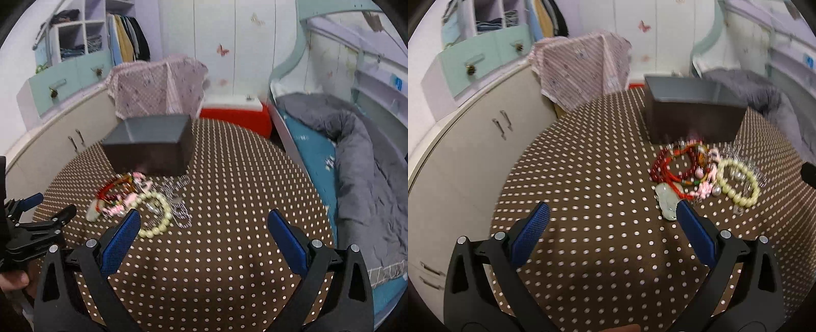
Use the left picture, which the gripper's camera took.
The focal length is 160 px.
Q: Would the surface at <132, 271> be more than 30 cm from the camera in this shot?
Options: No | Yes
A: No
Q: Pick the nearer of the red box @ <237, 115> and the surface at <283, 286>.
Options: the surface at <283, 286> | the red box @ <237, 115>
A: the surface at <283, 286>
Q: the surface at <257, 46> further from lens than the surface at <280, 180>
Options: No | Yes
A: Yes
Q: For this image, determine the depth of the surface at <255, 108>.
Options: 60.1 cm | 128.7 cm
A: 128.7 cm
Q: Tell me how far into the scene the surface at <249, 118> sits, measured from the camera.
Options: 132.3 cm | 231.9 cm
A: 132.3 cm
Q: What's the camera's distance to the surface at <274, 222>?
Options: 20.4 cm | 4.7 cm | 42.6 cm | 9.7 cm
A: 9.7 cm
